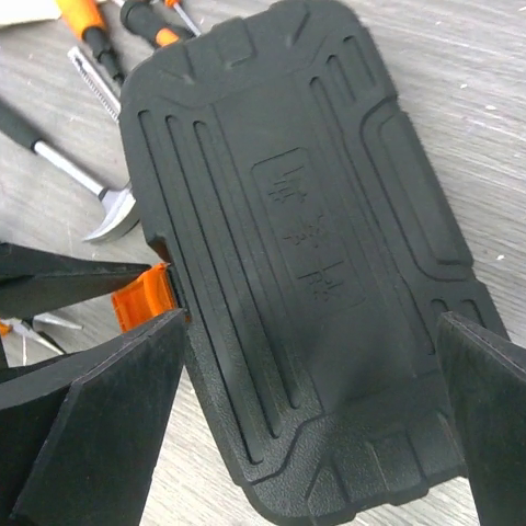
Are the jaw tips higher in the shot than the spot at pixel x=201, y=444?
Yes
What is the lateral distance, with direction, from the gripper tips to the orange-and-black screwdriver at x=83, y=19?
Left by 17.0 cm
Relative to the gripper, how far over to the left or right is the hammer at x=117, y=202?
Left by 13.5 cm
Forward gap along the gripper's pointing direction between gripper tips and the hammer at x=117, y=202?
Approximately 14.4 cm
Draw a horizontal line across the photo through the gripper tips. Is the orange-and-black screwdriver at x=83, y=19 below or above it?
Above
